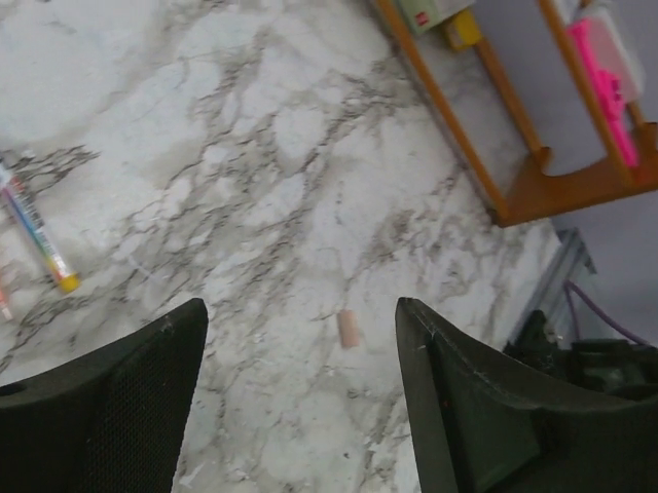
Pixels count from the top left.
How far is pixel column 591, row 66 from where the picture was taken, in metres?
Roughly 0.438 metres.
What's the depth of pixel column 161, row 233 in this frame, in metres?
0.292 metres from the camera.
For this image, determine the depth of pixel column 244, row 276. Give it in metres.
Approximately 0.326 metres.
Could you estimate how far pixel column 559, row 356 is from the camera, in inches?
The depth is 19.7 inches.
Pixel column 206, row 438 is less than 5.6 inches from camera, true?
No
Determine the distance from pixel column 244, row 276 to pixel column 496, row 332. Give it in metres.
It comes to 0.343 metres.
